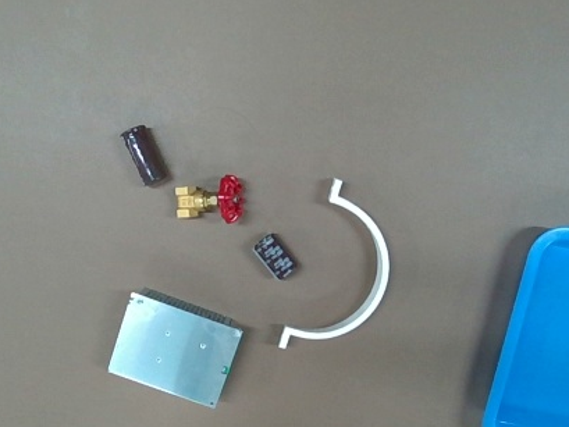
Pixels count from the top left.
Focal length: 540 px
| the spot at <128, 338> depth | 0.580 m |
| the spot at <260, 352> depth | 0.622 m |
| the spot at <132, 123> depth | 0.600 m |
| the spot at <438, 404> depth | 0.634 m |
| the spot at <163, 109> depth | 0.600 m |
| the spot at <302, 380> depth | 0.626 m |
